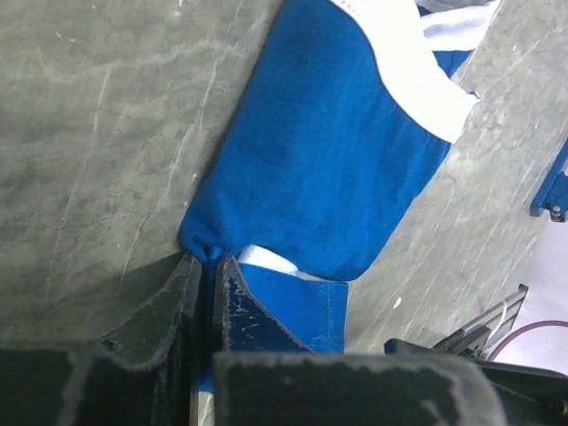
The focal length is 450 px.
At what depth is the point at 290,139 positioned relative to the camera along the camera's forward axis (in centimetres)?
14.6

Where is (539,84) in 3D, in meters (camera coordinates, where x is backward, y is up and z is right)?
(-0.375, 0.101, 0.198)

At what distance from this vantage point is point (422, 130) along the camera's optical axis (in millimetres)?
178

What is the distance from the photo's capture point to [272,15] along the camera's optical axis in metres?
0.14

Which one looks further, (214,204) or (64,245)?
(214,204)

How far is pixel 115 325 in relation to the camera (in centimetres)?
13.7

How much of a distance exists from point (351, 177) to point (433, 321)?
10.65 inches

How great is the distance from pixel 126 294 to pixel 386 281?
0.631ft

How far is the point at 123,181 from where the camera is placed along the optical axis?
120mm

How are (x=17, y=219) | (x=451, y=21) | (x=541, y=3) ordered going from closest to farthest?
(x=17, y=219) < (x=451, y=21) < (x=541, y=3)

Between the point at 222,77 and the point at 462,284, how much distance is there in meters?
0.36

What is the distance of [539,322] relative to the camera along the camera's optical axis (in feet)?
2.34

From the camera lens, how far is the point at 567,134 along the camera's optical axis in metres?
0.52

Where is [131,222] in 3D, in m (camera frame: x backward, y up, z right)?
(-0.127, -0.003, -0.045)

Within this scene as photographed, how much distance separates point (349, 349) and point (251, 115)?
0.634 feet

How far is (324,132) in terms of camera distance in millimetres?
152

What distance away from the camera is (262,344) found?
0.255 feet

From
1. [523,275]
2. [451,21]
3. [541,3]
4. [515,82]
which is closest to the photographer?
[451,21]

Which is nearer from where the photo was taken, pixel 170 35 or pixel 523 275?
pixel 170 35

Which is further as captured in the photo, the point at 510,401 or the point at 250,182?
the point at 510,401

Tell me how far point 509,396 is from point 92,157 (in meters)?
0.17

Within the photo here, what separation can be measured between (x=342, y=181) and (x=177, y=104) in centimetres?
7.3

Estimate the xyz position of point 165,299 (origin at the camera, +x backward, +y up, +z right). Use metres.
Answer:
(-0.099, -0.019, -0.027)
